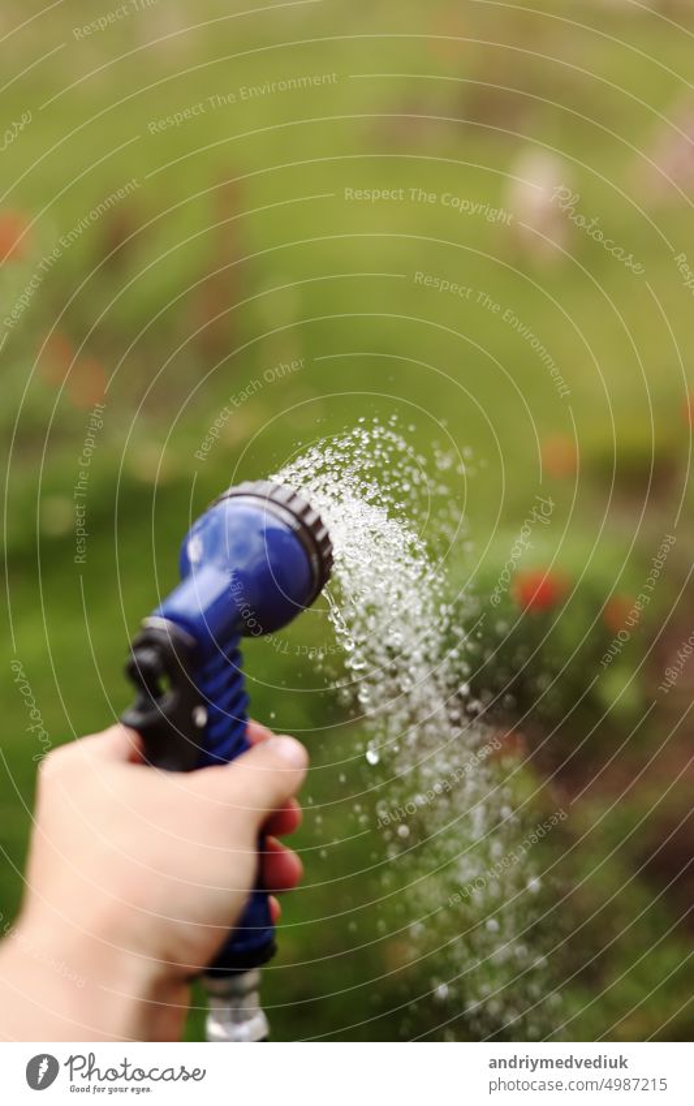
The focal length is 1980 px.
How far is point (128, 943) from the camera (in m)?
0.767
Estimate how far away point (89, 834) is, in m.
0.770
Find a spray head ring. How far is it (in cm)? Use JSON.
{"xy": [294, 520], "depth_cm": 74.3}
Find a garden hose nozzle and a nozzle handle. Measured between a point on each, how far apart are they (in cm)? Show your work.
Garden hose nozzle: pixel (207, 680), depth ≈ 74.5 cm
Nozzle handle: pixel (197, 739), depth ≈ 74.9 cm
Offset in the image plane ≈ 2.3 cm
Depth offset = 74.9 − 74.5 = 0.4 cm
Distance = √(offset in the image plane² + depth offset²) = √(2.3² + 0.4²) = 2.3 cm
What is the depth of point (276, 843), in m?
0.807
